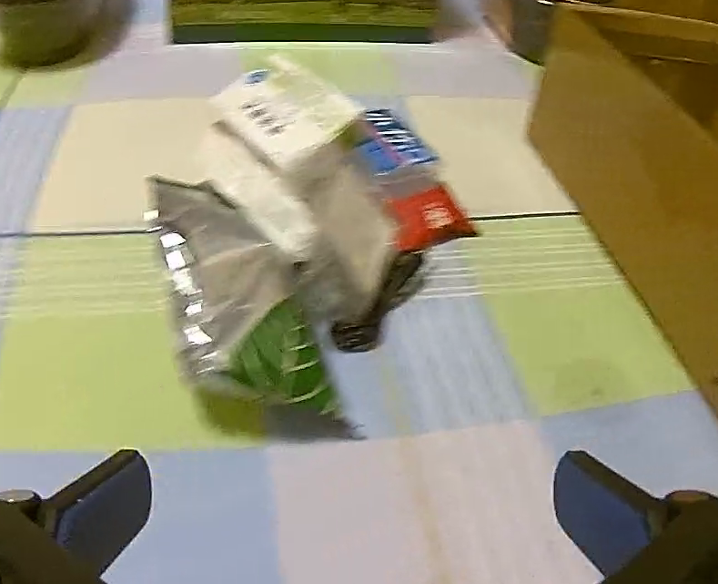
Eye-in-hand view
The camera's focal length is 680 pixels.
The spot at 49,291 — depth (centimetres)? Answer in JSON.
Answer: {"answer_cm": 37.7}
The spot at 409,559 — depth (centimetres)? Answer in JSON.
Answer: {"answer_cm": 28.4}
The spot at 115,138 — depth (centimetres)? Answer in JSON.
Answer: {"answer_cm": 49.6}
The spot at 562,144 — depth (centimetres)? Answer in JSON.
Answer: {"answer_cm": 49.6}
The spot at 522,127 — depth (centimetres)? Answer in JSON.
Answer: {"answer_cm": 57.4}
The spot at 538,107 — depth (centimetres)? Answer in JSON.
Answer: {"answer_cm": 52.6}
